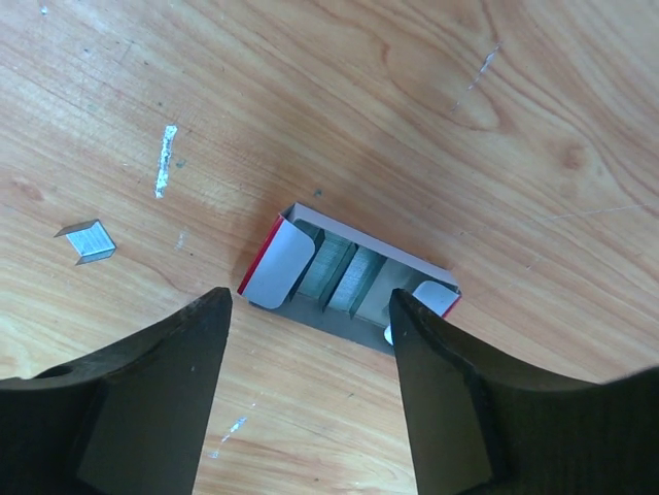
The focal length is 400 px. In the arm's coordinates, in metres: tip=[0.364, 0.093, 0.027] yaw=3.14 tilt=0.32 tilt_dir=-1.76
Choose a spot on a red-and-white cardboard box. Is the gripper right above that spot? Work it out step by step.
Red-and-white cardboard box: pixel (321, 273)
Going straight down, the gripper lands at: (308, 288)
Error right in the image ≈ 0.005 m
Error up in the image ≈ 0.007 m
Image right, in the arm's axes = (cos(yaw), sin(yaw)) = (cos(3.14), sin(3.14)) = (-1.000, 0.002)
Image up, in the arm's axes = (-sin(yaw), cos(yaw)) = (-0.002, -1.000)
Move = error right × image right + error up × image up = 0.005 × (-1.000, 0.002) + 0.007 × (-0.002, -1.000) = (-0.005, -0.007) m
New position = tip + move = (0.364, 0.093) + (-0.005, -0.007) = (0.359, 0.086) m
Distance to move = √((-0.005)² + (-0.007)²) = 0.009 m
Lined up (within 0.02 m)? 0.009 < 0.02, so yes
